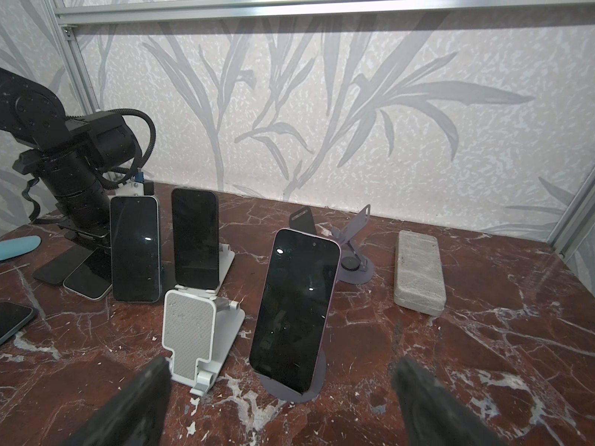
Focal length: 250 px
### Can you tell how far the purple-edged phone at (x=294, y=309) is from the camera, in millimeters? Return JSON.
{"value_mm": 254}

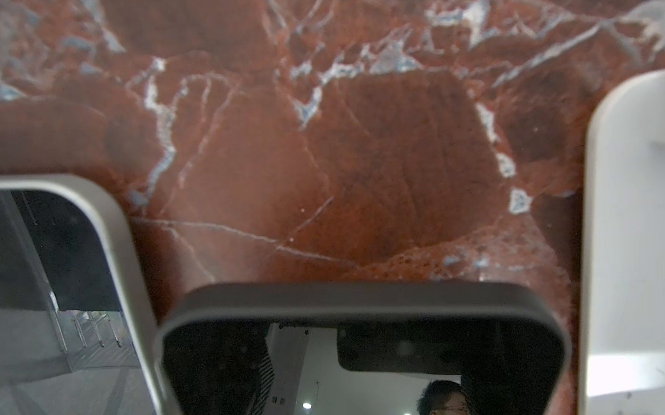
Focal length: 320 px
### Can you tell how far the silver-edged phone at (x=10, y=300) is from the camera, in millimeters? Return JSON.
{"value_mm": 84}

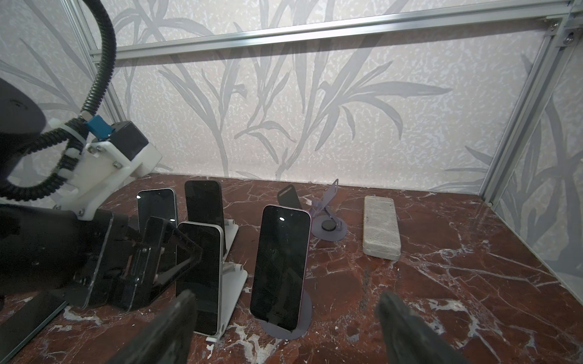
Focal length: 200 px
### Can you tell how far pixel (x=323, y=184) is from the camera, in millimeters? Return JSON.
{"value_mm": 643}

